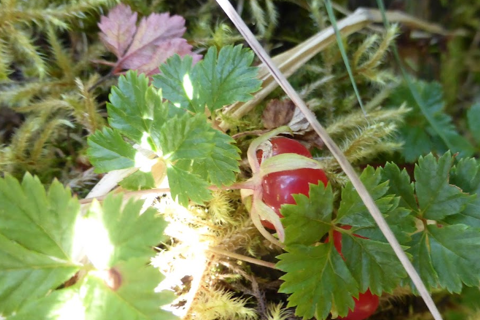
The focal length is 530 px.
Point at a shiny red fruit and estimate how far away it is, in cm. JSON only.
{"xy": [363, 298], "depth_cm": 8.3}
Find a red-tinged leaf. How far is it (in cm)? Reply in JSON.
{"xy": [143, 39], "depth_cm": 9.4}
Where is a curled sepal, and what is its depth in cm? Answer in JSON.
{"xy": [286, 163], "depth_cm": 7.9}
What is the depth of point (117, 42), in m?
0.09
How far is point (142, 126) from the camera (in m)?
0.08
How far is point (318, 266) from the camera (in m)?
0.08
